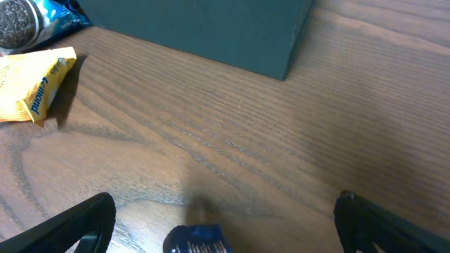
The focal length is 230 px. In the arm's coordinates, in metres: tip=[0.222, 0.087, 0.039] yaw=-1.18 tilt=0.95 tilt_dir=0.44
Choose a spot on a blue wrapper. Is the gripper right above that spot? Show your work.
Blue wrapper: pixel (197, 241)
Where the gripper would land: (228, 223)
Gap right in the image: about -0.015 m
Gap up in the image: about -0.011 m
Image right, in the arm's axes = (cos(yaw), sin(yaw)) = (cos(-1.18), sin(-1.18)) = (0.381, -0.925)
Image up, in the arm's axes = (-sin(yaw), cos(yaw)) = (0.925, 0.381)
Move = gap right * image right + gap up * image up = -0.015 * (0.381, -0.925) + (-0.011) * (0.925, 0.381) = (-0.016, 0.010) m
Goal = tip + move = (0.222, 0.087) + (-0.016, 0.010) = (0.206, 0.097) m
Distance to move = sqrt((-0.016)^2 + 0.010^2) = 0.019 m
Lined up (within 0.02 m)? 0.019 < 0.02, so yes
